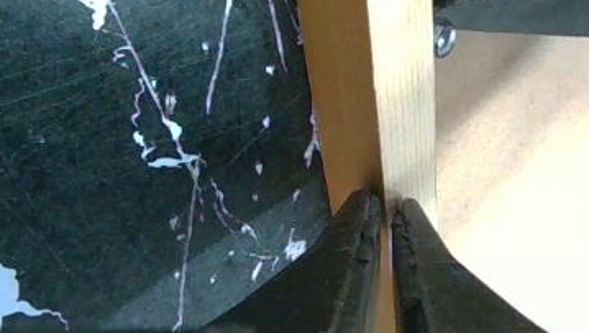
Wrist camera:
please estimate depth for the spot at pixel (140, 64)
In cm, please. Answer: ~11.5cm
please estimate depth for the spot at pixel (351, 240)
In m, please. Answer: ~0.113m
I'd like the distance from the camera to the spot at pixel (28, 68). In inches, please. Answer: ~4.1in
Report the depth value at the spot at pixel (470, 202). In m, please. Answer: ~0.193m
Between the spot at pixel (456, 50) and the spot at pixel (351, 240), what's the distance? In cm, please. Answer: ~6.0cm
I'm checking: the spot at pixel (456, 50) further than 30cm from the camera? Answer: No
